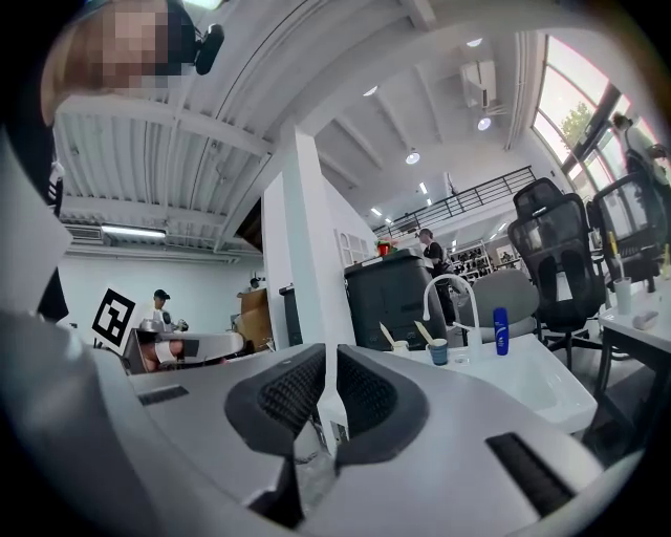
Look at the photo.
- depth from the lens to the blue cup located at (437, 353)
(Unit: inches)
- 20.3 inches from the camera.
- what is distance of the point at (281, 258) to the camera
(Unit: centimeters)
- Roughly 183.6 centimeters from the viewpoint.
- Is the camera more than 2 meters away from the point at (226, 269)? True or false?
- true
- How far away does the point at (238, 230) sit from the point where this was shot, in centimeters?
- Approximately 283.0 centimeters.
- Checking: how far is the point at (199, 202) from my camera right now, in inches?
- 80.9 inches, roughly.
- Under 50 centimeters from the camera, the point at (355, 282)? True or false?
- false
